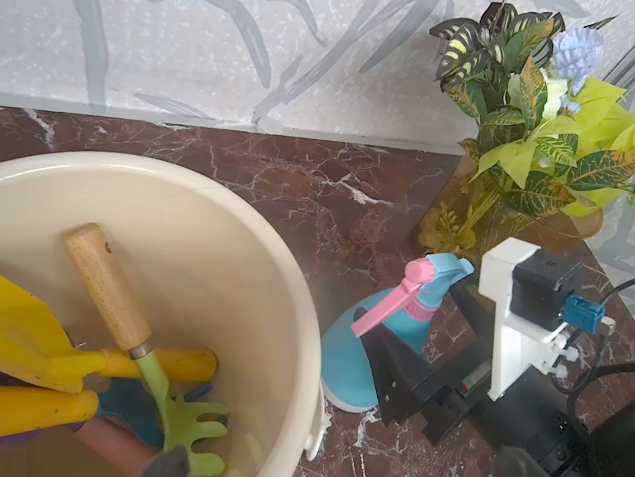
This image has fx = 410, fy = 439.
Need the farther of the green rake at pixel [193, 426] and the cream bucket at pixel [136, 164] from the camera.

I think the green rake.

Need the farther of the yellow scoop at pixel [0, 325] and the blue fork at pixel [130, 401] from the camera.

I think the blue fork.

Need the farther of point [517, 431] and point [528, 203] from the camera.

I think point [528, 203].

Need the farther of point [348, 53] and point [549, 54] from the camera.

I think point [348, 53].

